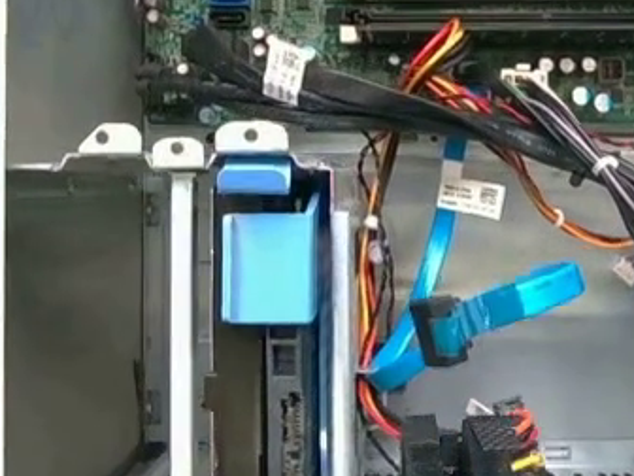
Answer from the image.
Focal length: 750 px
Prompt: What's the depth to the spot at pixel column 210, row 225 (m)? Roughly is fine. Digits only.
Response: 0.19

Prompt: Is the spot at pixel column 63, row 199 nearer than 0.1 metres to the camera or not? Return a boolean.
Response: false

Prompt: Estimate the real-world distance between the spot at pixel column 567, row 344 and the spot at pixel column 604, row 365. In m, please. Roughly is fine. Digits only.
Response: 0.02

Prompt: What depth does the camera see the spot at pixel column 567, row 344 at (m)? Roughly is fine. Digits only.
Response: 0.33

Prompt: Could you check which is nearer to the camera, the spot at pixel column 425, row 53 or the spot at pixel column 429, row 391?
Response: spot at pixel column 425, row 53

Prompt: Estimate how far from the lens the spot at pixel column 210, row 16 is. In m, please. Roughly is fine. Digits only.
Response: 0.32

